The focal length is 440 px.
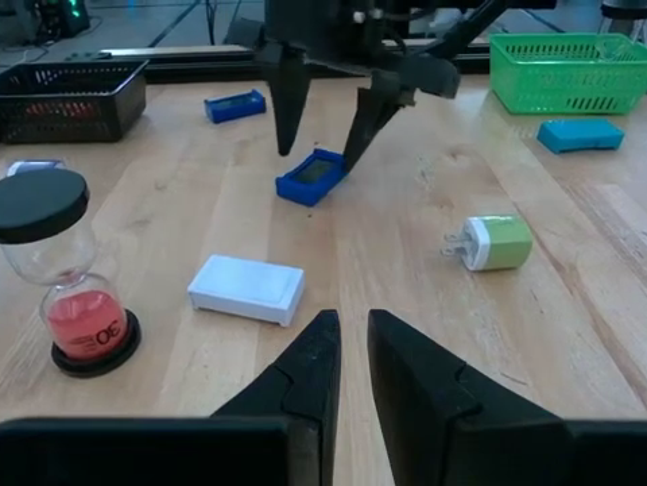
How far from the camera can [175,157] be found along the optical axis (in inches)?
16.10

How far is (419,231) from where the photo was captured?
315 millimetres

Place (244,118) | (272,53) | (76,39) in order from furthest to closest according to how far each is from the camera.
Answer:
(76,39) > (244,118) > (272,53)

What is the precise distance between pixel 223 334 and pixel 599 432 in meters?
0.22

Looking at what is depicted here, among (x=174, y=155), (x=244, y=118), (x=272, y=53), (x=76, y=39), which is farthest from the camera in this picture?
(x=76, y=39)

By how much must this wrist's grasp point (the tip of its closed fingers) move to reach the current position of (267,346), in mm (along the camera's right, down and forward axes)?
(-37, 36, 126)

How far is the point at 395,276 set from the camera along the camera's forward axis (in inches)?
10.94

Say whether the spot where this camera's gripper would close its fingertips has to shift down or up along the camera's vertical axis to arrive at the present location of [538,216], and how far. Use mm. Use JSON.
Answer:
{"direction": "up", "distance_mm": 40}

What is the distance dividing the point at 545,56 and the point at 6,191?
1.841 ft

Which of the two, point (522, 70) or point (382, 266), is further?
point (522, 70)

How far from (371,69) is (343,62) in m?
0.02

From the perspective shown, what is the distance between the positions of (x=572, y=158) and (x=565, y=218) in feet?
0.33

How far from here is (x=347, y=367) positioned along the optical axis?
22.5 cm

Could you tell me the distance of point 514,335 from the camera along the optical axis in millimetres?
240

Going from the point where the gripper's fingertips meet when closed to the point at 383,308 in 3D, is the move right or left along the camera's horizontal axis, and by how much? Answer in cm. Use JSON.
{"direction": "right", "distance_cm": 2.8}

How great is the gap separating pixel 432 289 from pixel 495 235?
0.05m

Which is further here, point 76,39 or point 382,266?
point 76,39

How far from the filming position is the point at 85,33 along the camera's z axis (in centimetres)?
370.4

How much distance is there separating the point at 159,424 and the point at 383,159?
37.9cm

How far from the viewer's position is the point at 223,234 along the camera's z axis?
1.033ft

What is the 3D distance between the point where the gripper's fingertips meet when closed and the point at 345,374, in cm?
12.2

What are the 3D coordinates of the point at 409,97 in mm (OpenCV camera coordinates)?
(60, -102, 311)

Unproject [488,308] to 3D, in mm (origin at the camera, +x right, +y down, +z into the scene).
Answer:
(96, 38, 256)

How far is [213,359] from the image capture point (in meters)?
0.23

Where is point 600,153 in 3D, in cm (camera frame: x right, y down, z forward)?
(25.0, -8.1, 40.1)

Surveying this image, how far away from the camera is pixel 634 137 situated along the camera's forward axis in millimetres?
427

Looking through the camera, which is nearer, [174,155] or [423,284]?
[423,284]
